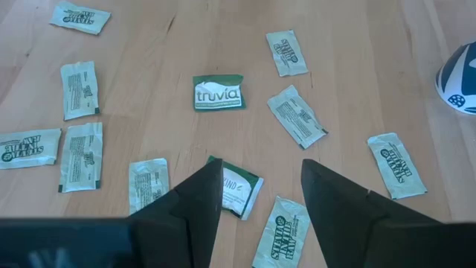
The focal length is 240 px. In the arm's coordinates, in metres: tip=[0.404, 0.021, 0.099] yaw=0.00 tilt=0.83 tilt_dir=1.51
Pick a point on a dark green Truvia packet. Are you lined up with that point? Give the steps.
Dark green Truvia packet: at (219, 94)
Spot straight below the gripper: (242, 211)
Offset right in the picture ≈ -0.023 m
Offset up in the picture ≈ 0.112 m
Picture right, in the arm's axes = (cos(yaw), sin(yaw)) = (cos(0.00), sin(0.00)) = (1.000, 0.000)
Picture up, in the arm's axes = (-sin(yaw), cos(yaw)) = (0.000, 1.000)
Move = offset right * picture right + offset up * picture up = -0.023 * (1.000, 0.000) + 0.112 * (0.000, 1.000) = (-0.023, 0.112) m
Goal = tip + move = (0.404, 0.021) + (-0.023, 0.112) = (0.381, 0.133) m
Distance to move = sqrt((-0.023)^2 + 0.112^2) = 0.114 m
Lined up (within 0.02 m)? 0.114 >= 0.02, so no
